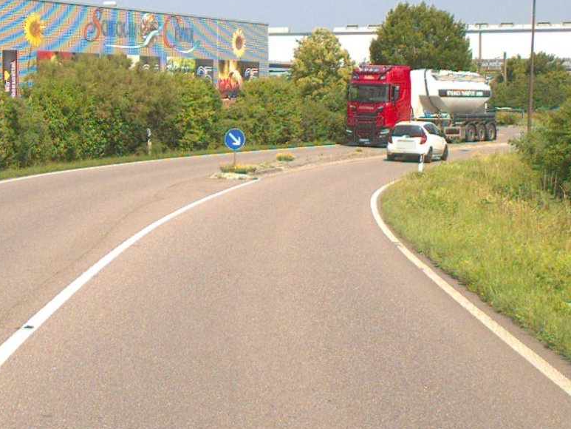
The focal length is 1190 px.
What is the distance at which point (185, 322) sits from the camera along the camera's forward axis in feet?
31.7

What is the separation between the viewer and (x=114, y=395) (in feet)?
22.7

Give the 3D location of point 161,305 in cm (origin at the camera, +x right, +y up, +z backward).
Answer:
(-110, -76, -1056)

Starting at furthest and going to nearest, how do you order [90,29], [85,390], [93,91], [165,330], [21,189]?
[90,29]
[93,91]
[21,189]
[165,330]
[85,390]

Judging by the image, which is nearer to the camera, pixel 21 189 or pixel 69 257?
pixel 69 257

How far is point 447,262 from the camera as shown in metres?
14.1

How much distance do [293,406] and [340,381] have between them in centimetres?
91

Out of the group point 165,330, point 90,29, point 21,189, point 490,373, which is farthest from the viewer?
point 90,29

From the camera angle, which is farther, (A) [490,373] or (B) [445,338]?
(B) [445,338]

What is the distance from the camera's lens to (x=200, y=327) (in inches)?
373

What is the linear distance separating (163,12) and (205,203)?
45.9 metres

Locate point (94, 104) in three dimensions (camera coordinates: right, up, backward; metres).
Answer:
(-6.56, 3.56, -40.44)

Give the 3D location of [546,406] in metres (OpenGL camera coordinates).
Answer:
(1.51, -1.05, -7.13)

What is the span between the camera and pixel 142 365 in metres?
7.87

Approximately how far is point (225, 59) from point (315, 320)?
66.3m

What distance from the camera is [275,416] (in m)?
6.61

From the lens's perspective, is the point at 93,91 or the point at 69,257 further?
the point at 93,91

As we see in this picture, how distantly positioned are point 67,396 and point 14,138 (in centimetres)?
2758

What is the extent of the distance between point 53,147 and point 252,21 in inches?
1669

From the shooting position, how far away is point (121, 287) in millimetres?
11503

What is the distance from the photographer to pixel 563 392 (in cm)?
746

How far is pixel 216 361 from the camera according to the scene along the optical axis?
26.5 feet

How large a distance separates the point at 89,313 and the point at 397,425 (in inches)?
156
